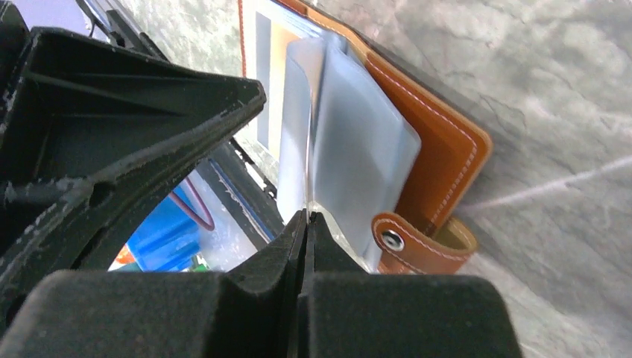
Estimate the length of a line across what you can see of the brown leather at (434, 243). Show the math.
Real size ≈ 3.7 cm
Edges: (377, 242), (476, 244)
Size in pixels = √((476 − 377)² + (244 − 242)²) = 99 px
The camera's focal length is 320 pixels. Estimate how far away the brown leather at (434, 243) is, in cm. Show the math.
Depth = focal length × real size / size in pixels = 320 × 3.7 / 99 = 12.0 cm
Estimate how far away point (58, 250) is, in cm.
8.3
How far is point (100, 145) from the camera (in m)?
0.108
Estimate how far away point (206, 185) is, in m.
0.413
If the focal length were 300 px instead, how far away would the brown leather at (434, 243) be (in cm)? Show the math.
Depth = focal length × real size / size in pixels = 300 × 3.7 / 99 = 11.2 cm
